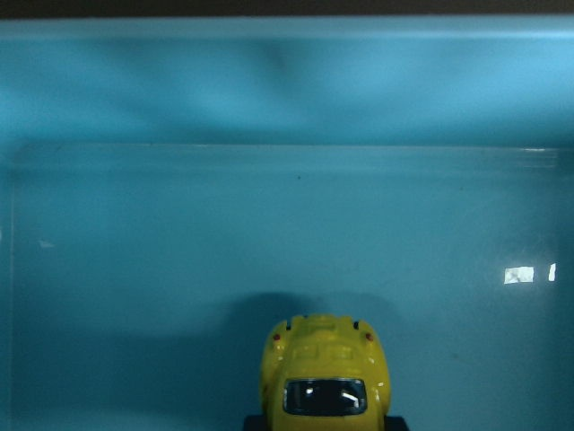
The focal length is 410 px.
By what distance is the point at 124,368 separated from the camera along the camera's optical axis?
0.192m

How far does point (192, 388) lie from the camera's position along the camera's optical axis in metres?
0.190

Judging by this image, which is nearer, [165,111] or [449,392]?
[165,111]

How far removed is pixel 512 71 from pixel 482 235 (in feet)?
0.308

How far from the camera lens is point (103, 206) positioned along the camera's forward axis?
19.3cm

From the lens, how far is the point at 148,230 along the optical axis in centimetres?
19.2

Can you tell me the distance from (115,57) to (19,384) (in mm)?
174

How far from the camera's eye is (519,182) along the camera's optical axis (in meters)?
0.181

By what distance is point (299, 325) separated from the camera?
148mm

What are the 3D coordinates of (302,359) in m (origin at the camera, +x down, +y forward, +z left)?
(0.047, 0.135, -0.005)

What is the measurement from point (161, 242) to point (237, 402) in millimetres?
81

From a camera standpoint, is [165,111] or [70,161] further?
[70,161]

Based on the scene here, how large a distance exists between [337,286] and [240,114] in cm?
8.8

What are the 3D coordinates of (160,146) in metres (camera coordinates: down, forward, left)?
(-0.031, 0.192, 0.059)

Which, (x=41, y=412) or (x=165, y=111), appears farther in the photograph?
(x=41, y=412)

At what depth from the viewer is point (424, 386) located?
0.184 m

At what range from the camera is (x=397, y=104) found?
0.132m

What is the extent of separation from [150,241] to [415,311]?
124 millimetres

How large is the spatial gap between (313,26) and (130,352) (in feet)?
0.547

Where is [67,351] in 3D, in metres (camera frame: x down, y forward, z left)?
(0.064, 0.194, 0.103)

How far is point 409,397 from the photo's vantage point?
184 millimetres
